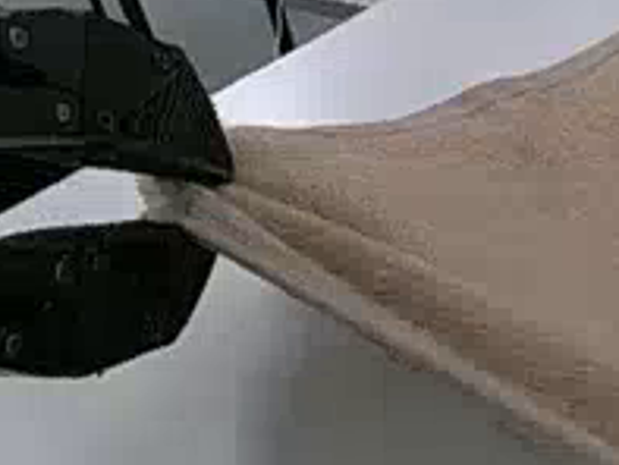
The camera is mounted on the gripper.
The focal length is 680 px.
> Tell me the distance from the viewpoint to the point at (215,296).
Approximately 0.242 m.
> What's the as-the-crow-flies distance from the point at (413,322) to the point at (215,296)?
Around 0.079 m.
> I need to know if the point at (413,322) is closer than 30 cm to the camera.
yes
